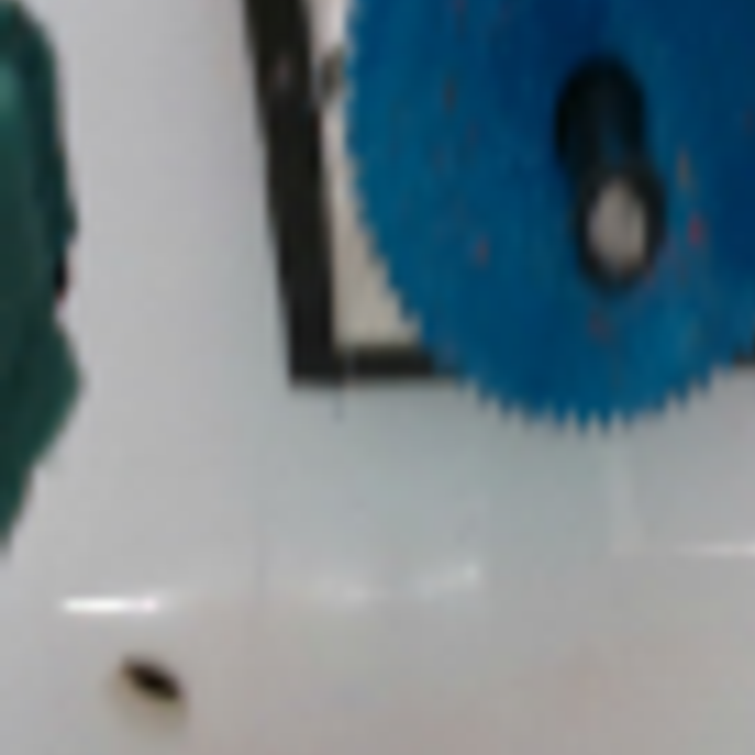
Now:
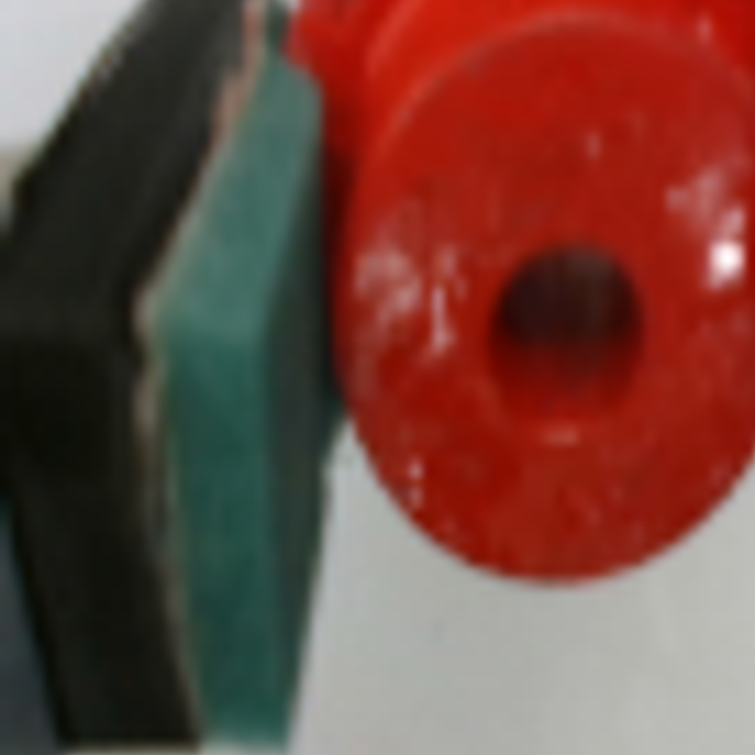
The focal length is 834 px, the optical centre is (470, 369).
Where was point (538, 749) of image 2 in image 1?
[503, 743]
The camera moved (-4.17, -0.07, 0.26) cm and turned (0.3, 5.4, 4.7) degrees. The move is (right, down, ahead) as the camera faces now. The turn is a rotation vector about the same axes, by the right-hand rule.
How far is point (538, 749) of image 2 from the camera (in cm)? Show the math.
Match in image 1: (503, 743)
Lens distortion: too large to triangulate
Estimated depth ~ 42.0 cm
